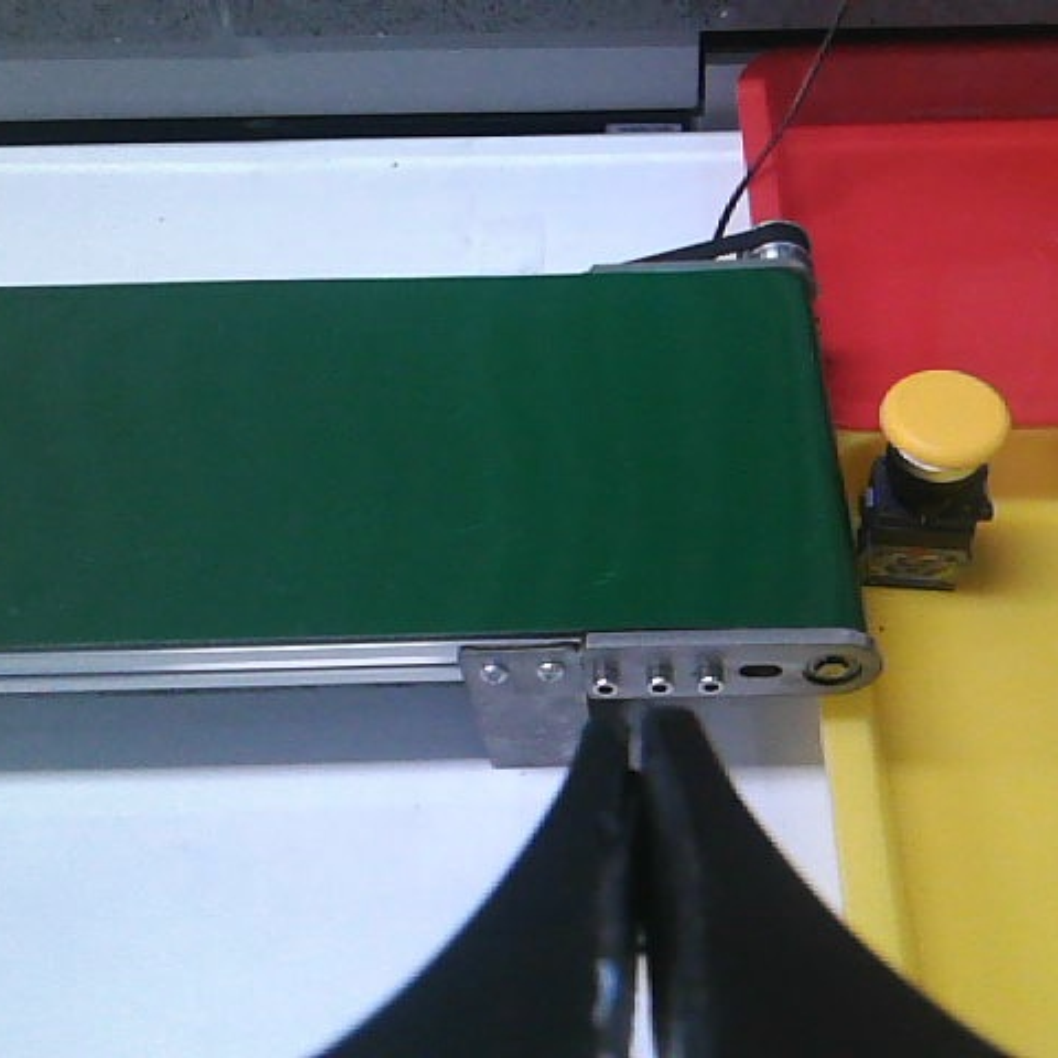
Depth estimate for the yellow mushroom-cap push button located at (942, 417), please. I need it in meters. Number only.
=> 0.326
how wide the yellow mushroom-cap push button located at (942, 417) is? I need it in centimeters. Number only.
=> 3.7
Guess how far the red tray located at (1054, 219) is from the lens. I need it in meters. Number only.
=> 0.506
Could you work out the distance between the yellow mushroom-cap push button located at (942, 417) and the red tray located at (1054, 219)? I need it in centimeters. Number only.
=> 23.3
